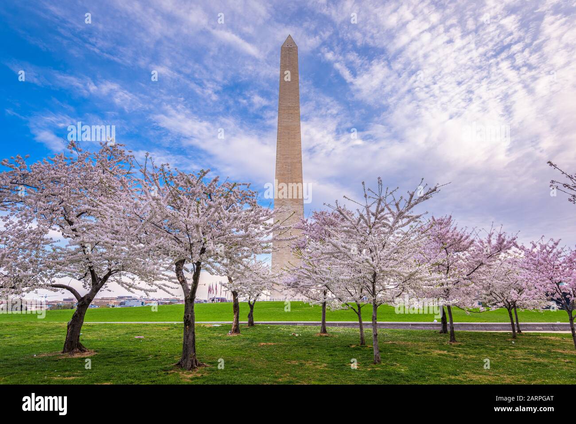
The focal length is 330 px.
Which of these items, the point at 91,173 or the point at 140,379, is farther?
the point at 91,173

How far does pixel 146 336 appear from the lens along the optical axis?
19266 mm

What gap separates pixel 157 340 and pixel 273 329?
8.14 m

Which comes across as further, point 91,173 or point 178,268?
point 91,173

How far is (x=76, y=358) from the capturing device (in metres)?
12.4

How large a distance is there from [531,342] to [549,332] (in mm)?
6383

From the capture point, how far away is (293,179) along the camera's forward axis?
121 ft

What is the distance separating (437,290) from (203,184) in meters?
13.0

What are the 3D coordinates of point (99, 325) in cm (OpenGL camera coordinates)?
(-1499, -902, -2628)

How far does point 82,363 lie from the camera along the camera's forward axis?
37.9 ft

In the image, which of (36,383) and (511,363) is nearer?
(36,383)

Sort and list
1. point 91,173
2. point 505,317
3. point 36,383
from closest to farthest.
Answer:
point 36,383, point 91,173, point 505,317

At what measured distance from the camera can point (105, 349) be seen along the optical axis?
1471 centimetres

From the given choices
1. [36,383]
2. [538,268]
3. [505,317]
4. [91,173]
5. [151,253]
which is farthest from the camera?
[505,317]

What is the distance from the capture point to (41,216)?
41.6 feet

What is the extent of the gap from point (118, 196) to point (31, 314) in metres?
41.1

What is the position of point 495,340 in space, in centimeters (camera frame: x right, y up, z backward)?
(1192, -737, -1902)

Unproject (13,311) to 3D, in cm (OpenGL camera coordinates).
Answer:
(-3322, -1203, -4006)

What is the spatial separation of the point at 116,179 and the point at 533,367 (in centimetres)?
1728

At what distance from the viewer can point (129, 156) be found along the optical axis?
15.7 meters

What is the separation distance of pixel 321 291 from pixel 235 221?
11207mm

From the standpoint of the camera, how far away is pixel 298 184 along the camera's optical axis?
122 feet

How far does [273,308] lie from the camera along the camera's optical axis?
131 ft
